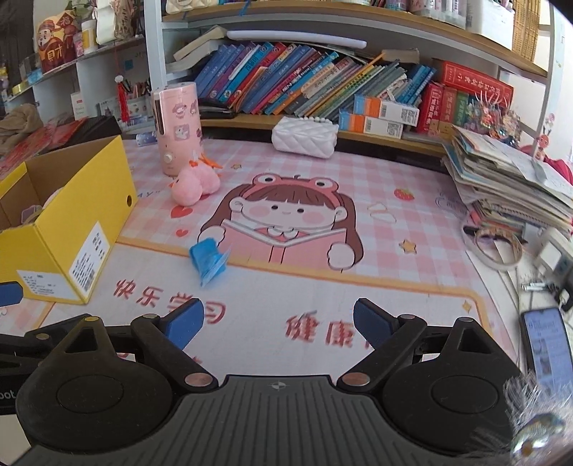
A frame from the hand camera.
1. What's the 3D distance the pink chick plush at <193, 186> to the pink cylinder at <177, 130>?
4.8 inches
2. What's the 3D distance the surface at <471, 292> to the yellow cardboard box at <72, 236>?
18.1 inches
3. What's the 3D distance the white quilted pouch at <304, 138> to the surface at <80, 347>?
19.0 inches
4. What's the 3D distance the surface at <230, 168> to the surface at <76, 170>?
10.9 inches
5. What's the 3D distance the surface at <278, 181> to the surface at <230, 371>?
12.4 inches
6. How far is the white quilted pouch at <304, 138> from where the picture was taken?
18.7 inches
